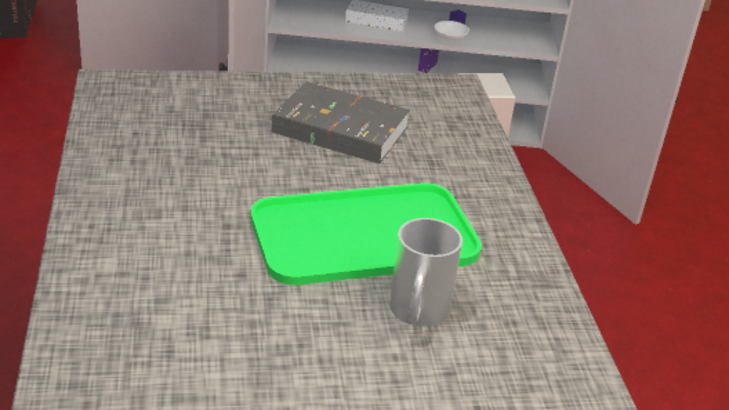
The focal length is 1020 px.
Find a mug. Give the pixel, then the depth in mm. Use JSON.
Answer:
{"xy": [424, 274], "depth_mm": 1135}

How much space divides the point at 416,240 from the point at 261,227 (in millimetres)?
226

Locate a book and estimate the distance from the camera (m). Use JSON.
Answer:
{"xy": [341, 122], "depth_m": 1.506}

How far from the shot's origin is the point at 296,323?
1.181 metres

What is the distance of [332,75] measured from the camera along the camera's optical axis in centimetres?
169.2

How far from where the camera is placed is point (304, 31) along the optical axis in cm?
292.9

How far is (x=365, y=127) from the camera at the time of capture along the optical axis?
1.499 metres

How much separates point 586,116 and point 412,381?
1.916m

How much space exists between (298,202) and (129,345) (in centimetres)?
34.2

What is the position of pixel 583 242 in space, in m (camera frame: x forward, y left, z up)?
(2.724, -0.582, -0.099)

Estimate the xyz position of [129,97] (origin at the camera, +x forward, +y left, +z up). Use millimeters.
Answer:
(1575, 365, 167)

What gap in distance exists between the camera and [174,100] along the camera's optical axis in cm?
158.0

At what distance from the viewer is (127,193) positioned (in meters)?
1.363

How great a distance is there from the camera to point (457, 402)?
1.101 meters

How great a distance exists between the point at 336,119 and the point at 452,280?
0.423m

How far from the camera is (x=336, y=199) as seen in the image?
139.0cm

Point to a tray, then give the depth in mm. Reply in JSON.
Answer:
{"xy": [350, 231], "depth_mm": 1333}
